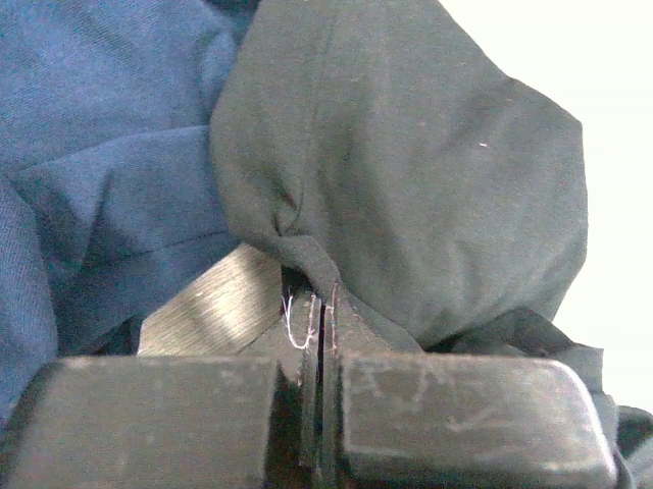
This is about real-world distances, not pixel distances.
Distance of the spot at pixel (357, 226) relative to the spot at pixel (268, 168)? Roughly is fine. ~4 centimetres.
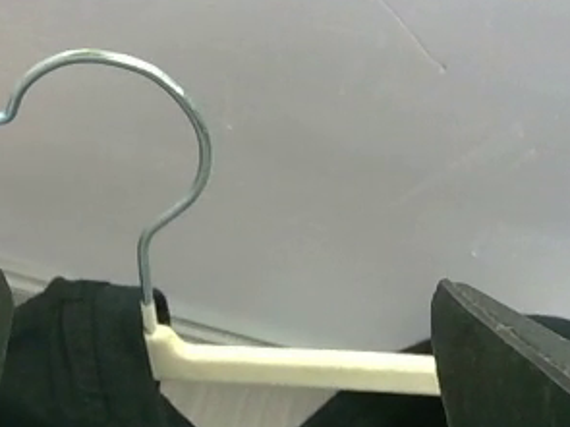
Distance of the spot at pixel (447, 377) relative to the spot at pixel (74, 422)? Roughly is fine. ~10 centimetres.
